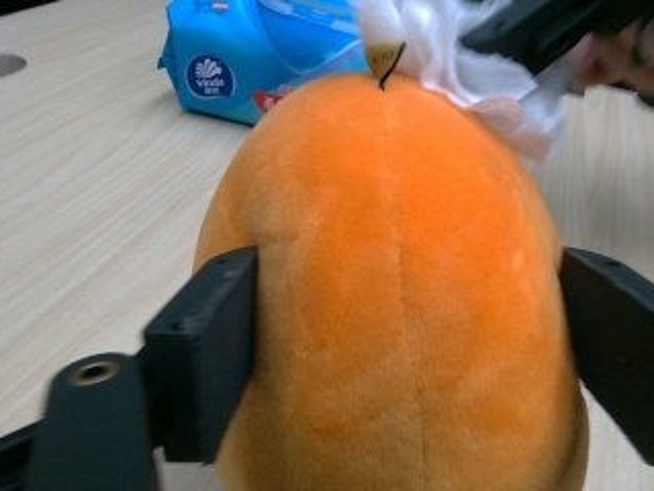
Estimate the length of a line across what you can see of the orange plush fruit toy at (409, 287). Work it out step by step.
Real size ≈ 6.0 cm
Edges: (257, 307), (559, 269)
Size in the image = √((559 - 257)² + (307 - 269)²) = 304 px
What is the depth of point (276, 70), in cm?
27.1
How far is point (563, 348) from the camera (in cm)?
8.2
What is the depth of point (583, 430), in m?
0.083
